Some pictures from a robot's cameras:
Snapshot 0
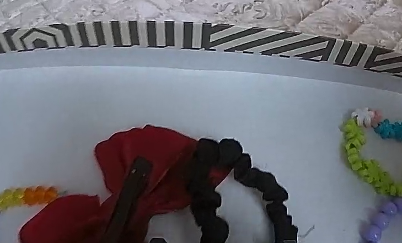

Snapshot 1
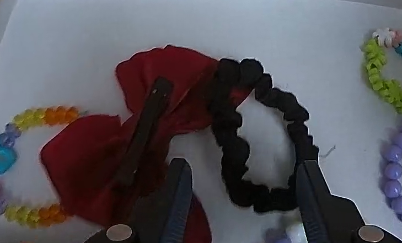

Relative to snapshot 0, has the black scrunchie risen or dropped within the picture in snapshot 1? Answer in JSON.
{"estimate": "risen"}
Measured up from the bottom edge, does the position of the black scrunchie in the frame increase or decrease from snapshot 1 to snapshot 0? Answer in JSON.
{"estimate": "decrease"}
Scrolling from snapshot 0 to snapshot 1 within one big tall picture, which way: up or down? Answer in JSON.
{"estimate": "down"}
